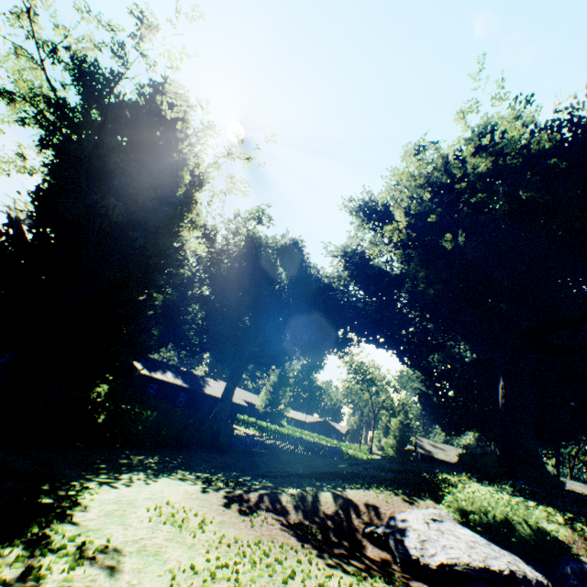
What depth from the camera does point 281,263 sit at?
38.1 m

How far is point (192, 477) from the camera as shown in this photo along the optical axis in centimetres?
1070

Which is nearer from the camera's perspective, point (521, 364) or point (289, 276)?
point (521, 364)

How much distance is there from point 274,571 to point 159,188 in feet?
64.7

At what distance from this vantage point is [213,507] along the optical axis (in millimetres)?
7766

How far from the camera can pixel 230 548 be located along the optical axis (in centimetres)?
589

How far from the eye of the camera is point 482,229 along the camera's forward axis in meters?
21.3

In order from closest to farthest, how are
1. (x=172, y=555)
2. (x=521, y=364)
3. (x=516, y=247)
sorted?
(x=172, y=555)
(x=516, y=247)
(x=521, y=364)

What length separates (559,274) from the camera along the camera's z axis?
21.4 meters

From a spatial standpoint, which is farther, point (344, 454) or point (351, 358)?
point (351, 358)

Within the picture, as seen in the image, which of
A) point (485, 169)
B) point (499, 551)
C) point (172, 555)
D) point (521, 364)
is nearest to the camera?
point (172, 555)

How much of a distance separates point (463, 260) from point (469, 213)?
4.18m

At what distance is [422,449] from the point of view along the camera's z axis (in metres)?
42.0

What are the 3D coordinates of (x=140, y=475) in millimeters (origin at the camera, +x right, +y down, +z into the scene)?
(-5077, 6053, 9758)

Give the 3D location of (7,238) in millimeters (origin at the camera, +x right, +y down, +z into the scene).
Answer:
(-13278, -2579, 13641)

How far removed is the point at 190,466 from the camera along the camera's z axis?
47.6 feet

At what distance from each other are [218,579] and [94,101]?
58.1ft

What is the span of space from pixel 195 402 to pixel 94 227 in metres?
32.1

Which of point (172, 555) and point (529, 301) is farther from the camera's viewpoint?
point (529, 301)

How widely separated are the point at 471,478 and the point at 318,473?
7.28 meters

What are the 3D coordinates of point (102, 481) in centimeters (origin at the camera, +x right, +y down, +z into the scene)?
(-538, 528, 826)

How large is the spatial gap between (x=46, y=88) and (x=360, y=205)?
27.4 metres

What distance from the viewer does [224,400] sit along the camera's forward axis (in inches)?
1497
